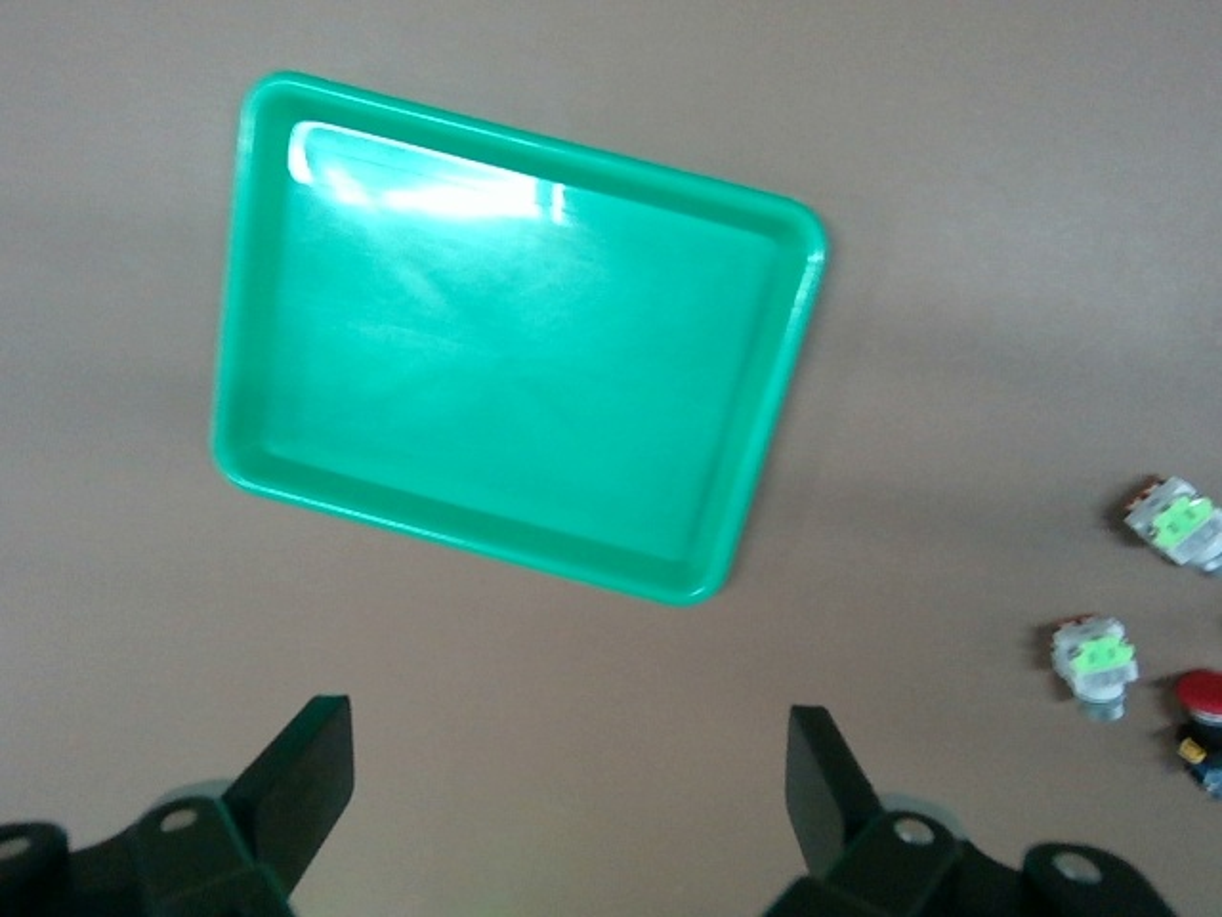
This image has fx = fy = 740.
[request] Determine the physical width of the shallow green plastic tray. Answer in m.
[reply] It measures about 0.338 m.
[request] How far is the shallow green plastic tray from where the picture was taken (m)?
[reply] Depth: 0.473 m.
